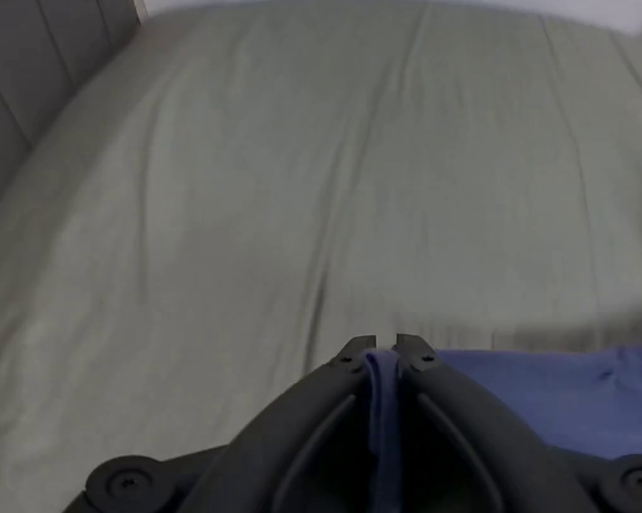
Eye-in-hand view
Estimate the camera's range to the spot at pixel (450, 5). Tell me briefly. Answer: Maybe 64cm.
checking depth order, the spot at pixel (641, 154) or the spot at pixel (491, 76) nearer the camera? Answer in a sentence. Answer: The spot at pixel (641, 154) is nearer.
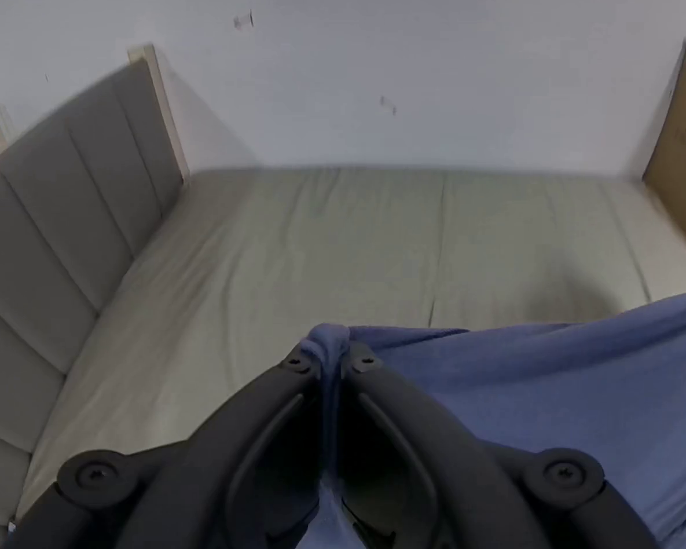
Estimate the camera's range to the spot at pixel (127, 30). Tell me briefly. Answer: Maybe 55cm.
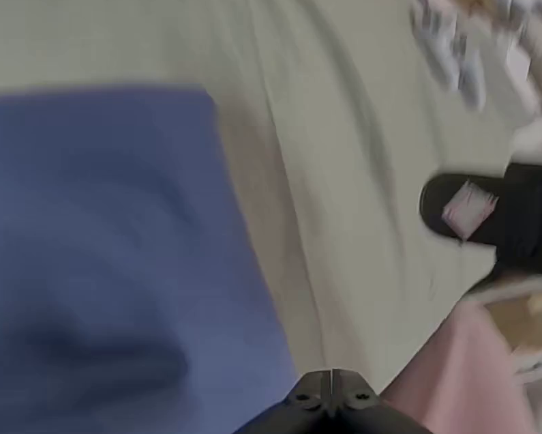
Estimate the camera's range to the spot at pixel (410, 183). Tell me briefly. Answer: Maybe 35cm.
